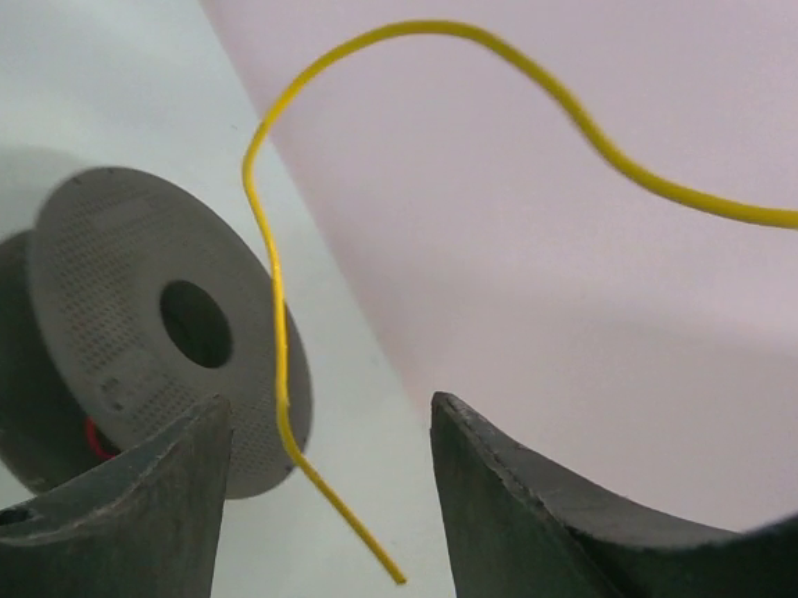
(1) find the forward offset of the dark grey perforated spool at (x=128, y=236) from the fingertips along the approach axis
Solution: approximately 6.2 inches
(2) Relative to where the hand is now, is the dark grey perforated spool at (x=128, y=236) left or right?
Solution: left
